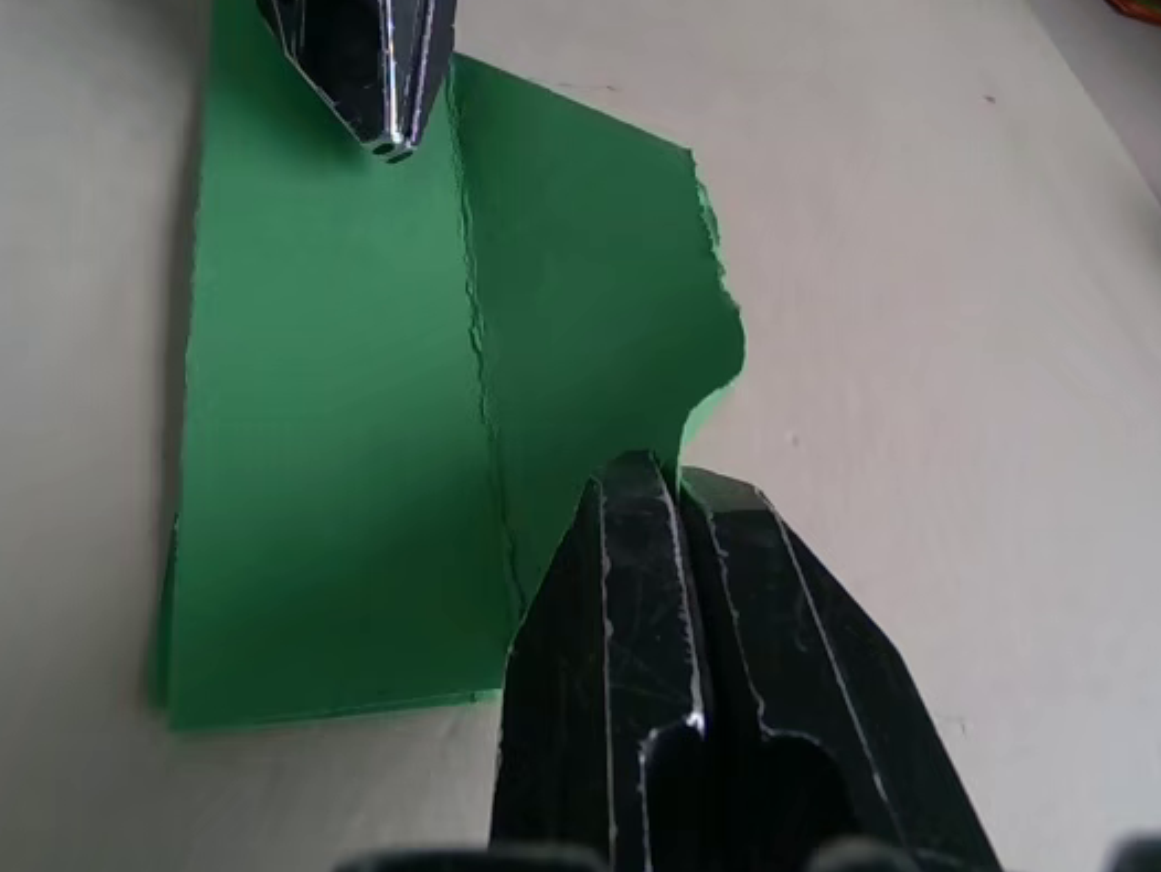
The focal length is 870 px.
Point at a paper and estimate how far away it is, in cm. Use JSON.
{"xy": [438, 334], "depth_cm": 12.5}
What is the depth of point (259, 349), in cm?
11.2
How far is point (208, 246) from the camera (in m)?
0.12
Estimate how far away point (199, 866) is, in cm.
7.9
